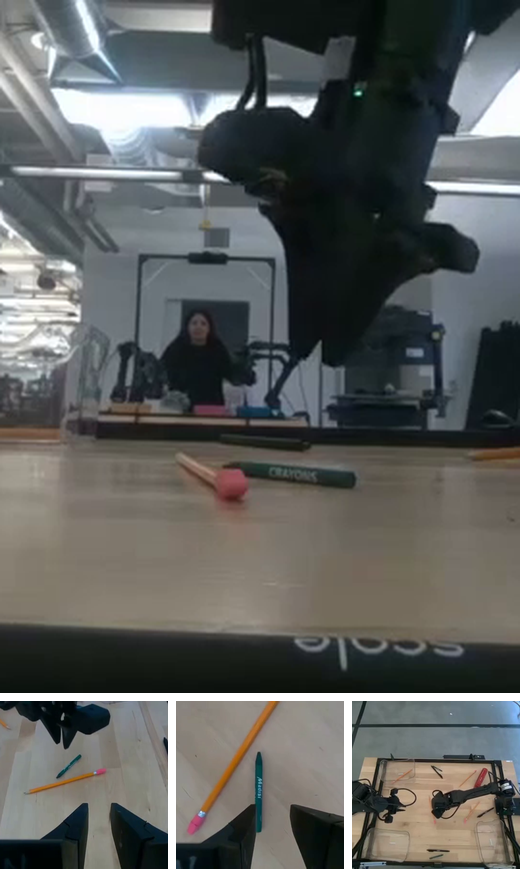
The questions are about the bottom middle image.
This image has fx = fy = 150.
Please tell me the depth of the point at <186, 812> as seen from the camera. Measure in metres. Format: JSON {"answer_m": 0.183}
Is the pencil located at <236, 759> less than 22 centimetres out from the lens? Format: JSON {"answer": true}
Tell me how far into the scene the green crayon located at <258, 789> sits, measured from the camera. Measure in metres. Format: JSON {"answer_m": 0.165}
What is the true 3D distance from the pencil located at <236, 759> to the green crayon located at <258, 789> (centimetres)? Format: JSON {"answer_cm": 4.2}
